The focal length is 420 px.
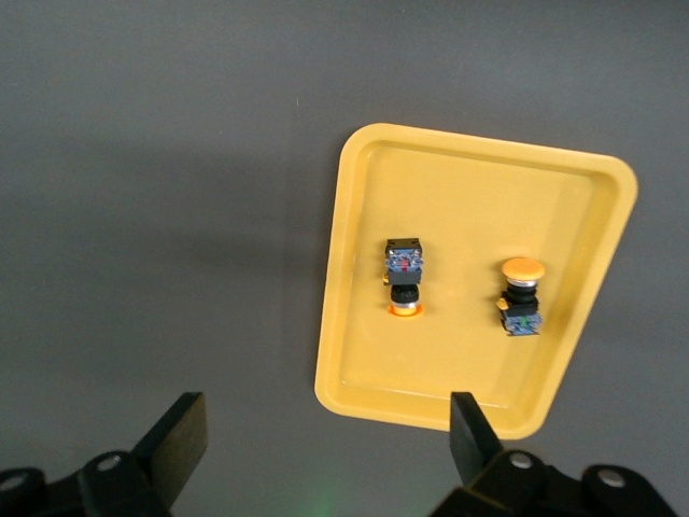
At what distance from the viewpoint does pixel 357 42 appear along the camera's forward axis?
364 millimetres

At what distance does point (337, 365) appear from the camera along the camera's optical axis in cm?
49.1

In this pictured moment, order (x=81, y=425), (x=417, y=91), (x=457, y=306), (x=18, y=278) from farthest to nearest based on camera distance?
(x=81, y=425) > (x=18, y=278) > (x=457, y=306) > (x=417, y=91)

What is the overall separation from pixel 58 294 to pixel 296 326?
11.42 inches

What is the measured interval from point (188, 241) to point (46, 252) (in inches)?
6.85

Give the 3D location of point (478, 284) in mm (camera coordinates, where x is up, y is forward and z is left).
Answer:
(-26, 442, -139)

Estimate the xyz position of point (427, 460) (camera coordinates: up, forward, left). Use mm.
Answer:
(-266, 549, -106)

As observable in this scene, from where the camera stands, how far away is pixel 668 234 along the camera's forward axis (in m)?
0.41

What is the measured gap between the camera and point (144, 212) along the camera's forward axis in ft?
1.46

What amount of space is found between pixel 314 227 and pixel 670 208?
34.6 cm

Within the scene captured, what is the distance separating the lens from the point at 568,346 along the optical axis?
0.43 meters

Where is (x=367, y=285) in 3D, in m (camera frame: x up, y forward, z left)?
(-0.028, 0.454, -0.022)

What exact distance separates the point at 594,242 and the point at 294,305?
313 mm

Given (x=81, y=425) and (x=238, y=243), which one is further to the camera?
(x=81, y=425)

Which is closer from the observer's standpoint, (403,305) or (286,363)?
(403,305)

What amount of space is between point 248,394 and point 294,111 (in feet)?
1.15

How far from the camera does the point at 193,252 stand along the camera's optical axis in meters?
0.46

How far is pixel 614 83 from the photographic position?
1.175 ft

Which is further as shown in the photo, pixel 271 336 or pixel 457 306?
pixel 271 336

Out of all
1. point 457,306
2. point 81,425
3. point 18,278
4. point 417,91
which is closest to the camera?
point 417,91

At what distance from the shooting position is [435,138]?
362mm

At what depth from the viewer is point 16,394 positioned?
566 mm

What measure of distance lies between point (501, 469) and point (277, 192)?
0.36 metres
